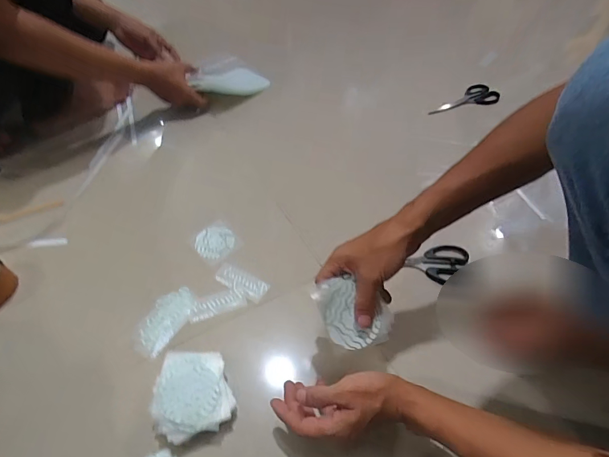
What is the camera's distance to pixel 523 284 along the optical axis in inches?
23.74

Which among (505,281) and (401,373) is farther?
(505,281)

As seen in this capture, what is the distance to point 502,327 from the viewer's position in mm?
546

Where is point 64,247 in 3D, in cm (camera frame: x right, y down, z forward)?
(-41.7, 3.2, 64.1)

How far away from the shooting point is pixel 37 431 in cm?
47.2

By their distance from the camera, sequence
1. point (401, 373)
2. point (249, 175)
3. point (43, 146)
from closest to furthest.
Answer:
1. point (401, 373)
2. point (43, 146)
3. point (249, 175)

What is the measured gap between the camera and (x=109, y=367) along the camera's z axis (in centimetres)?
51.7

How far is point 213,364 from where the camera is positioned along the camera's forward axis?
48.5 cm

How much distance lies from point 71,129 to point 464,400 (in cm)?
96.5

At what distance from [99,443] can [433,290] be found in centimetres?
51.3

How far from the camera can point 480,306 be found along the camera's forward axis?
1.919 ft

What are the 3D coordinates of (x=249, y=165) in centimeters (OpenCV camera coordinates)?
(-14.9, -17.0, 100.6)

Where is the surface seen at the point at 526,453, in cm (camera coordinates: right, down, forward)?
(19.5, 19.8, 33.6)

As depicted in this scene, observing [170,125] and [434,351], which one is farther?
[170,125]

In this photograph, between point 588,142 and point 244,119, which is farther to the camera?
point 244,119

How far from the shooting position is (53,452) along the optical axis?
45.9 cm

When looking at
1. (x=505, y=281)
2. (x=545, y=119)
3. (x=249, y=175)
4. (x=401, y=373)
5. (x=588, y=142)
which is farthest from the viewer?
(x=249, y=175)

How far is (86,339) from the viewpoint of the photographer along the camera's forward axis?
0.542m

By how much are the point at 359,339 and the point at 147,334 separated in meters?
0.307

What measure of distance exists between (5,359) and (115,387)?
0.547 feet

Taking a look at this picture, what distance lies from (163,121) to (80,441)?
0.630m

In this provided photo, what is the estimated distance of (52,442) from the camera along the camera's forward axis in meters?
0.465

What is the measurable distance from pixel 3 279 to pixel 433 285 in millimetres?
673
